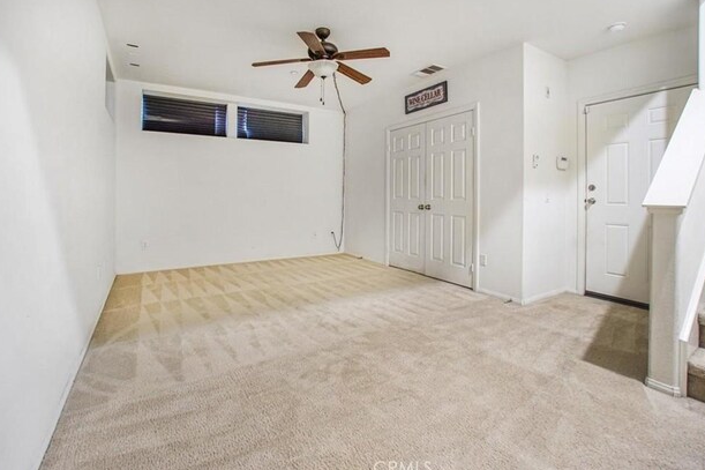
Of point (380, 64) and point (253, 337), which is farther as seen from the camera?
point (380, 64)

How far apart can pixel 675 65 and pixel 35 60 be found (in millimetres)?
4517

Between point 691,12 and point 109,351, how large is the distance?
16.5 ft

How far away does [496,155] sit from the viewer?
3.66 m

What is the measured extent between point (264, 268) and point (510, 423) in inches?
160

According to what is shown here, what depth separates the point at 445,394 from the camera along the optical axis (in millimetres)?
1863

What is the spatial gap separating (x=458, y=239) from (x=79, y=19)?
3826mm

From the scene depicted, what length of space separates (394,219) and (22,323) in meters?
4.38

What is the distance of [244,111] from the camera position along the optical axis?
557 cm

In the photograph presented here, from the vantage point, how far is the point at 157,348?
245 centimetres

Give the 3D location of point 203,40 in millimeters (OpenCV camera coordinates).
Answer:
(-1467, -1913, 3474)

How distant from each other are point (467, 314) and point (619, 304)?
5.29 ft

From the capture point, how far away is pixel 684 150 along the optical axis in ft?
6.49

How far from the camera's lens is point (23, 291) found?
132 centimetres

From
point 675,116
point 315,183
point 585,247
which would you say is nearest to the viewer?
point 675,116

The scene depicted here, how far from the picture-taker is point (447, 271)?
4.32 meters

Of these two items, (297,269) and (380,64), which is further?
(297,269)

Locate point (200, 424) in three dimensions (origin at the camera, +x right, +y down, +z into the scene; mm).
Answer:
(-695, 863, 1625)

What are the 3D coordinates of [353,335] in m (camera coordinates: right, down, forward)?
(0.01, 0.75, 2.66)

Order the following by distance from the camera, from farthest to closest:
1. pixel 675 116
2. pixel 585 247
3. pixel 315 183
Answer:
pixel 315 183 > pixel 585 247 > pixel 675 116

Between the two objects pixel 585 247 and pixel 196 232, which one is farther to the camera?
pixel 196 232

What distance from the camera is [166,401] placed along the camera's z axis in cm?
180

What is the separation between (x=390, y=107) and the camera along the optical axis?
16.9ft
